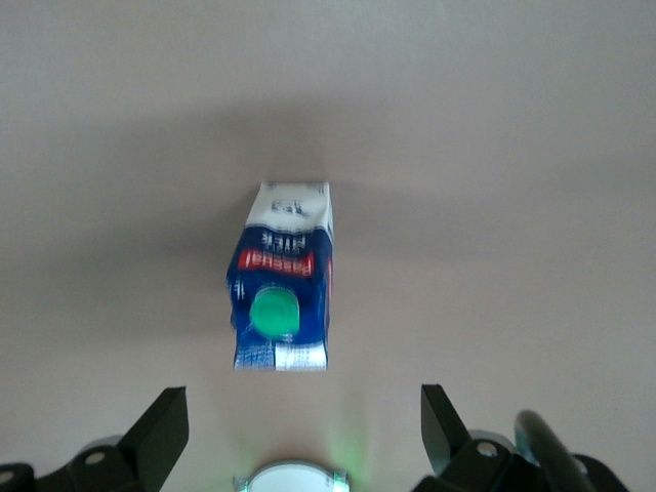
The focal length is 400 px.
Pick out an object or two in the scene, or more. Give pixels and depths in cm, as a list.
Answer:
- milk (282, 277): 28.1 cm

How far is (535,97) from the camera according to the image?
406 millimetres

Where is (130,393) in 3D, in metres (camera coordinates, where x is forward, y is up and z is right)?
(0.564, -0.209, -0.286)

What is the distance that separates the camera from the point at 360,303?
1.671ft

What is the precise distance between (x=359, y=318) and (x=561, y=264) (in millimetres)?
262

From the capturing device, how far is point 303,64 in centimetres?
38.6

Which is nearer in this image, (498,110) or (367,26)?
(367,26)

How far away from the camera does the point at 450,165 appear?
43.4 centimetres

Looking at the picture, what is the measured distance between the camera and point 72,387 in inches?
21.93

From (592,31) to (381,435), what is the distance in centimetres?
58.2

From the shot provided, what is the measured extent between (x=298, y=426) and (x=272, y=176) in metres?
0.39

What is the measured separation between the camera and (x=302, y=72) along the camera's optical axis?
1.278 ft

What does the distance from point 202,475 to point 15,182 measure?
51.2 cm

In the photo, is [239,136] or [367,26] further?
[239,136]

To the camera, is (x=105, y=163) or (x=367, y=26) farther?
(x=105, y=163)

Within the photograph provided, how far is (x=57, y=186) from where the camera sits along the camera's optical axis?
431 millimetres

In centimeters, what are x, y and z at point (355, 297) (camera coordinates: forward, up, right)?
(50.5, -6.4, 3.2)

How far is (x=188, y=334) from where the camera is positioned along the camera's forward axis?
1.714ft
